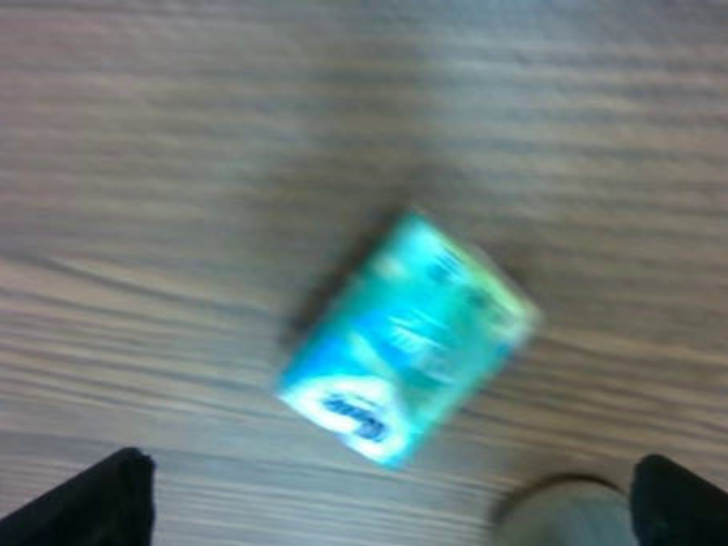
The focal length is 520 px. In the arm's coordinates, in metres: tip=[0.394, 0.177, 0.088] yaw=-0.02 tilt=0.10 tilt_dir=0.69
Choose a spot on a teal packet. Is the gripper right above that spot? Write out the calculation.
Teal packet: pixel (430, 319)
Where the gripper would land: (390, 331)
Error right in the image: about 0.012 m
Error up in the image: about 0.003 m
Image right, in the arm's axes = (cos(yaw), sin(yaw)) = (cos(-0.02), sin(-0.02)) = (1.000, -0.020)
Image up, in the arm's axes = (-sin(yaw), cos(yaw)) = (0.020, 1.000)
Move = error right * image right + error up * image up = 0.012 * (1.000, -0.020) + 0.003 * (0.020, 1.000) = (0.012, 0.003) m
New position = tip + move = (0.394, 0.177) + (0.012, 0.003) = (0.406, 0.180) m
Distance to move = sqrt(0.012^2 + 0.003^2) = 0.012 m
Lined up (within 0.02 m)? 0.012 < 0.02, so yes
